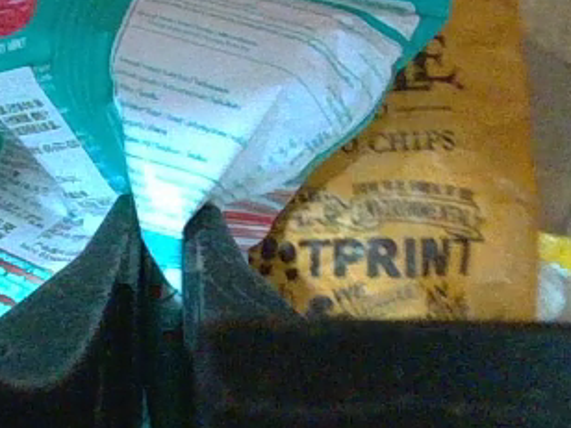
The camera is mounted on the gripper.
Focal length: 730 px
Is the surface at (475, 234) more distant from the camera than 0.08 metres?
Yes

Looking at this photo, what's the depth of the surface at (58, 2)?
0.135 metres

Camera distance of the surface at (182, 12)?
0.134 metres

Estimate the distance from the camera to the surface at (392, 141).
0.183 metres

